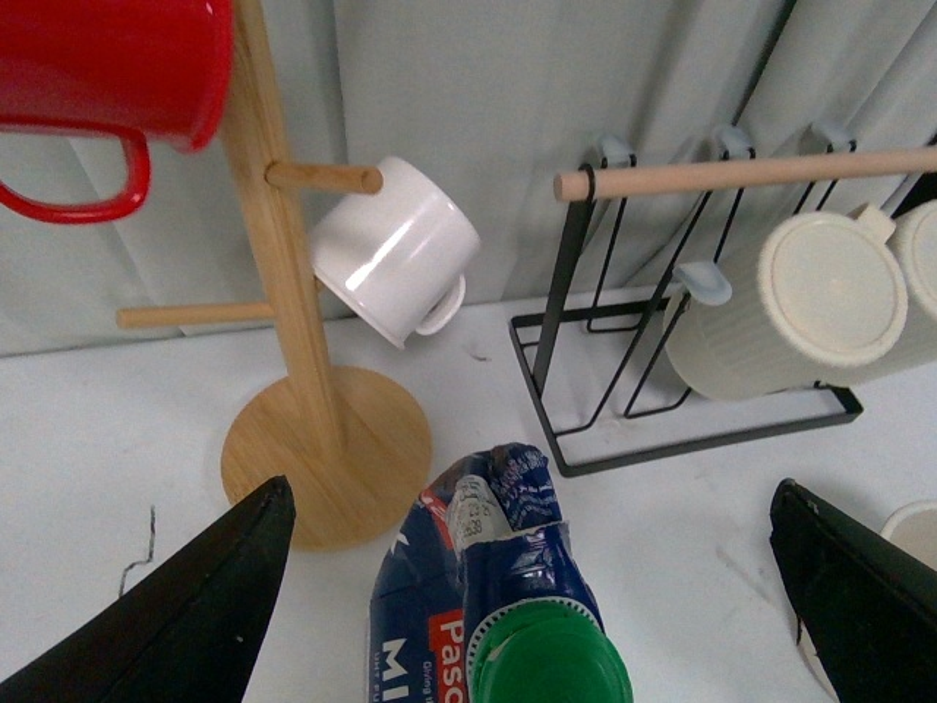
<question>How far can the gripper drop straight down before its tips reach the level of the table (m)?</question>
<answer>Approximately 0.242 m.</answer>
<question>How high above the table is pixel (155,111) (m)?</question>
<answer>Approximately 0.252 m.</answer>
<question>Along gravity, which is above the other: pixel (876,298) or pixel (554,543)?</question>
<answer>Pixel (554,543).</answer>
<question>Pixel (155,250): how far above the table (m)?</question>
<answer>Approximately 0.107 m.</answer>
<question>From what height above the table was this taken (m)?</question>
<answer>Approximately 0.334 m.</answer>
